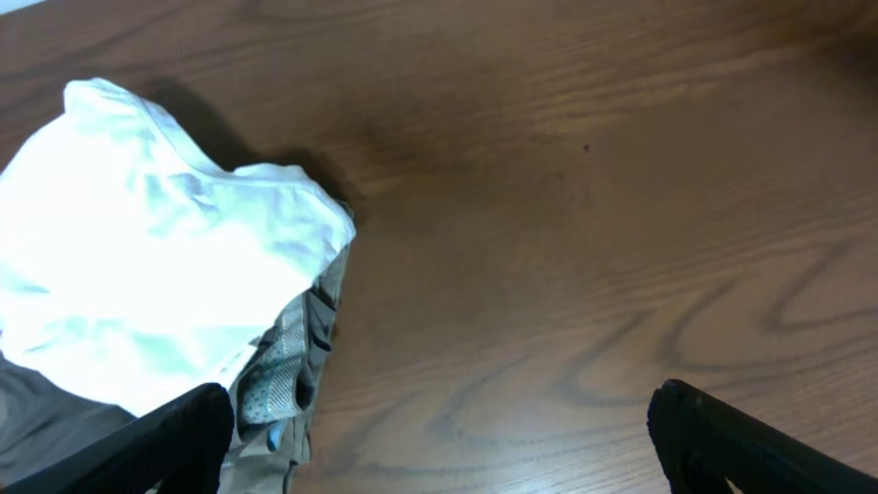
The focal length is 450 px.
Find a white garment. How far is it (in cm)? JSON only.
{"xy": [162, 249], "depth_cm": 31.1}
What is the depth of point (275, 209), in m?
0.328
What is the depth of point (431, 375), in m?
0.396
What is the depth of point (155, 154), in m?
0.340
